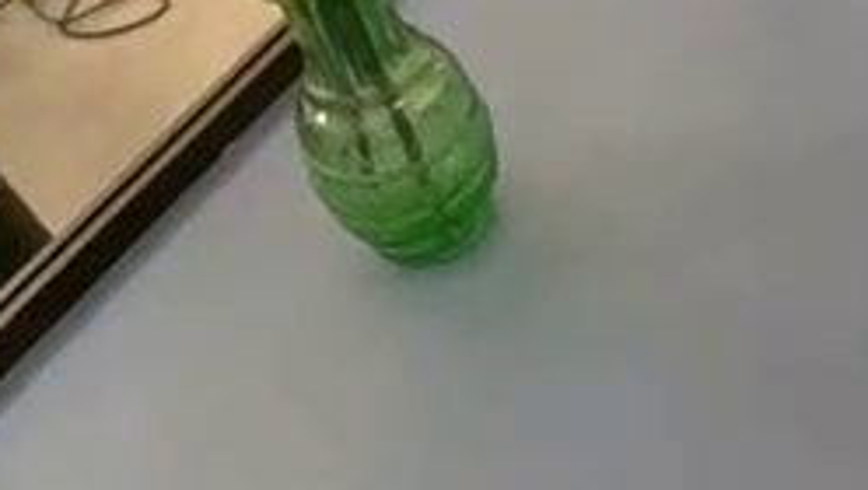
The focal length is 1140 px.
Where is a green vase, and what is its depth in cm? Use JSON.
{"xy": [393, 117], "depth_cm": 41.7}
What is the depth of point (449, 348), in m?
0.441
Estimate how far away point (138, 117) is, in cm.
210.0
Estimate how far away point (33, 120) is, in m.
2.183
